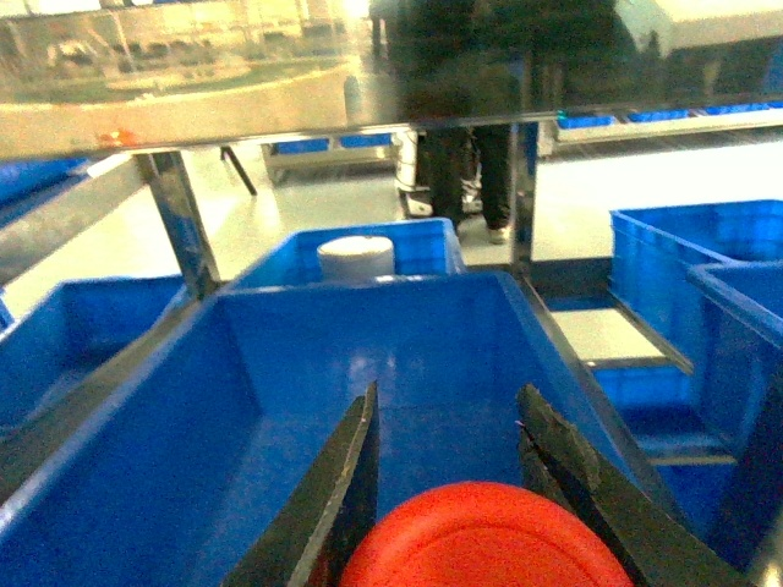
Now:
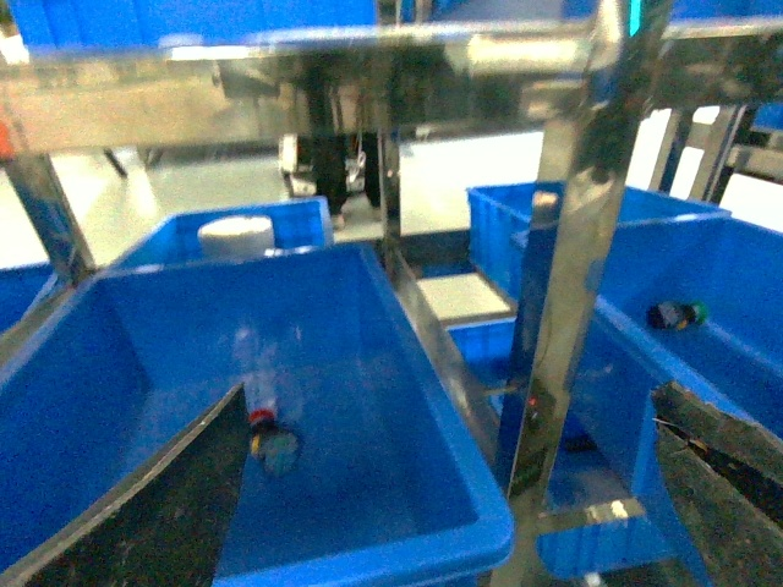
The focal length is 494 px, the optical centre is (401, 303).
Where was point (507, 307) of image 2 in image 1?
[659, 351]
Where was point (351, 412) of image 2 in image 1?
[480, 470]
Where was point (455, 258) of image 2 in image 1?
[592, 291]
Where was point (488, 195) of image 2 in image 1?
[639, 218]
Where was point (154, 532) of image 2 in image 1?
on the gripper
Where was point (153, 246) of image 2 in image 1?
[274, 263]
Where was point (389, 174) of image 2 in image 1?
[521, 193]
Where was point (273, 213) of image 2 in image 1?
[394, 232]
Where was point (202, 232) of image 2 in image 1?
[322, 251]
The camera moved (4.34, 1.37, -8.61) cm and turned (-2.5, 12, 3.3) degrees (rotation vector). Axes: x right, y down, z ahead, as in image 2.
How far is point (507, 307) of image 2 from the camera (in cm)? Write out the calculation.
Match in image 1: (659, 351)
Lens distortion: small
Corrected for the turn = (659, 351) rotated by (2.5, -12, -3.3) degrees = (540, 315)
Shift in x = 540 − 507 = 33 px
Pixels from centre = 540 − 401 = 139 px
Depth = (focal length × move right − pixels from centre × move ahead) / shift = (494 × 4.34 − 139 × (-8.61)) / 33 = (2143.96 − (-1196.79)) / 33 = 3340.75 / 33 = 101.2 cm
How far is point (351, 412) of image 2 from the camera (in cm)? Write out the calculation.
Match in image 1: (480, 470)
Lens distortion: small
Corrected for the turn = (480, 470) rotated by (2.5, -12, -3.3) degrees = (384, 443)
Shift in x = 384 − 351 = 33 px
Pixels from centre = 384 − 401 = -17 px
Depth = (focal length × move right − pixels from centre × move ahead) / shift = (494 × 4.34 − (-17) × (-8.61)) / 33 = (2143.96 − 146.37) / 33 = 1997.59 / 33 = 60.5 cm
